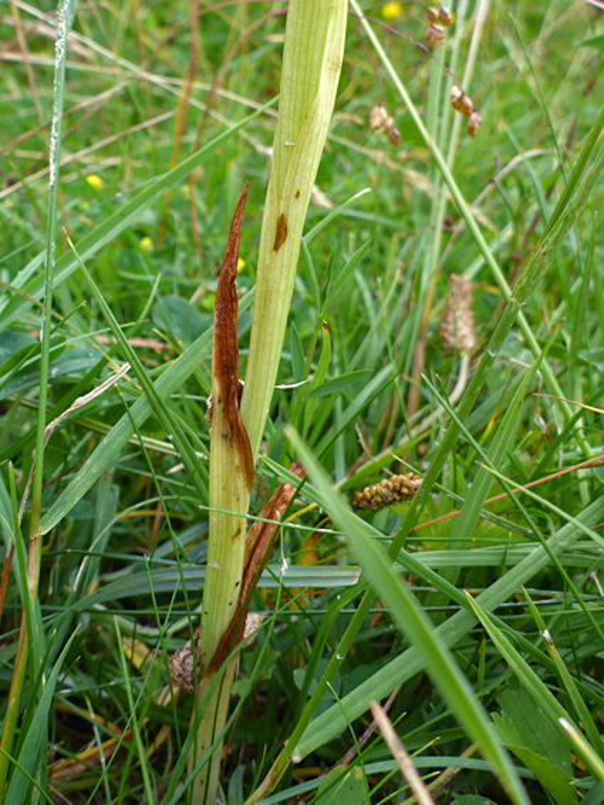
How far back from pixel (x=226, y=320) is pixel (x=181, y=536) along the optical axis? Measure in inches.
Approximately 2.1 in.
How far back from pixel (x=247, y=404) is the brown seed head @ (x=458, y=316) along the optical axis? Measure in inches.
Approximately 3.8 in.
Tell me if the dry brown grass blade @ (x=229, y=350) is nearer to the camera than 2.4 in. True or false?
false
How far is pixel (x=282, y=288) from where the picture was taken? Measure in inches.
Maybe 4.9 in.
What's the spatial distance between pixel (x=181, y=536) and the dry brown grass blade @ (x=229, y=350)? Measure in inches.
Looks like 2.5 in.
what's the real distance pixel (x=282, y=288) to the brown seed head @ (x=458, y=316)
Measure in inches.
Straight line: 4.3 in.
